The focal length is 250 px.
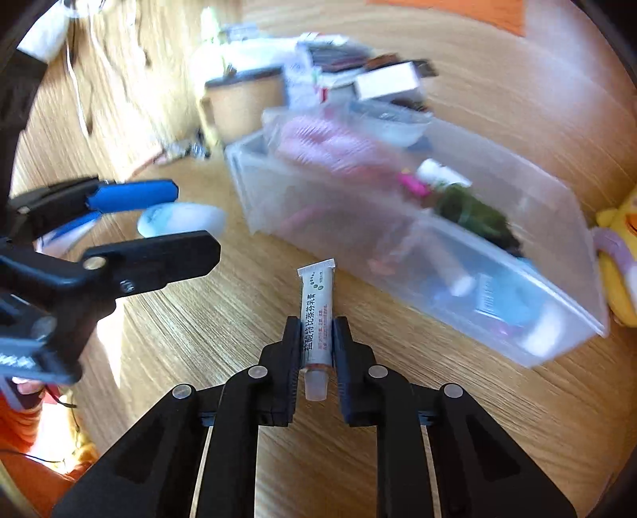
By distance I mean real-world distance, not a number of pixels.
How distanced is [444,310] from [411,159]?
0.177 m

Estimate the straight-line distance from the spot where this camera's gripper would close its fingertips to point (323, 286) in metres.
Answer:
0.026

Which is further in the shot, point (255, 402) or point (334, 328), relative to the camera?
point (334, 328)

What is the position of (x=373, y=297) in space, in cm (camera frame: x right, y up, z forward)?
(4.0, -2.2, 16.0)

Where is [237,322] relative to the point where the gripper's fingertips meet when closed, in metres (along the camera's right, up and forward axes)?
(-0.051, -0.001, 0.024)

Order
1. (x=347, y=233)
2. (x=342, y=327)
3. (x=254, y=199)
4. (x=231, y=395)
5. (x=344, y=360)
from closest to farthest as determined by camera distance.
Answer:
(x=231, y=395)
(x=344, y=360)
(x=342, y=327)
(x=347, y=233)
(x=254, y=199)

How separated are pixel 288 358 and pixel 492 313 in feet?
0.363

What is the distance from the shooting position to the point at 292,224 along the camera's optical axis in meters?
0.169

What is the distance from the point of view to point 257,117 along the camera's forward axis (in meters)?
0.220

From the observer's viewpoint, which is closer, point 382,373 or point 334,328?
point 382,373

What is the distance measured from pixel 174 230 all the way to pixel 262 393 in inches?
3.06

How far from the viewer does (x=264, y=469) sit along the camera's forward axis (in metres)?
0.096

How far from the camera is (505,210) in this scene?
0.193 meters

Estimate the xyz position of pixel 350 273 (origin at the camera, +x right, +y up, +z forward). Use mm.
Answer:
(26, -7, 171)

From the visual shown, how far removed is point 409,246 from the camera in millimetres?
116

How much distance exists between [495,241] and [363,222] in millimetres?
108

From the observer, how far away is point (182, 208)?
0.104 metres

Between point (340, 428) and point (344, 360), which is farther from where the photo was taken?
point (340, 428)

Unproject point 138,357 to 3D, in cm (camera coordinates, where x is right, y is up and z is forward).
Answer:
(-12.6, -6.7, 13.5)

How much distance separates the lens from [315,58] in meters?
0.200

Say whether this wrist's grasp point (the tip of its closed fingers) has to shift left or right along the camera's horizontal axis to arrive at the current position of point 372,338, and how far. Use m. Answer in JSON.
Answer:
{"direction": "right", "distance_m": 0.035}

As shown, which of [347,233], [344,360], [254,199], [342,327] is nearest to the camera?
[344,360]

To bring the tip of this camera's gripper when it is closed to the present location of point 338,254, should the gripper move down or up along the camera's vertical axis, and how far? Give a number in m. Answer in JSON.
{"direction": "up", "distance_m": 0.043}

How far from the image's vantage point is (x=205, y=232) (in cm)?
8.5

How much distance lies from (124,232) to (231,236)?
5.85 inches

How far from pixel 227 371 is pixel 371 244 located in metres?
0.113

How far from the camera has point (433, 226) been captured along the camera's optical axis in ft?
0.317
